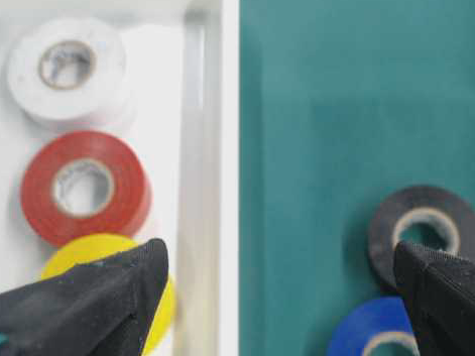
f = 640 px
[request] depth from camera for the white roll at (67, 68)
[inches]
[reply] About 16.7 in from the camera.
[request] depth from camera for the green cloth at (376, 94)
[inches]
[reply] About 16.5 in from the camera.
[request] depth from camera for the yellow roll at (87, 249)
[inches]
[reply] About 14.0 in from the camera.
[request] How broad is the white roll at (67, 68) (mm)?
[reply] 76 mm or so.
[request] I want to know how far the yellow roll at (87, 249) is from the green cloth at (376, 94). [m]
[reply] Straight line: 0.207 m.
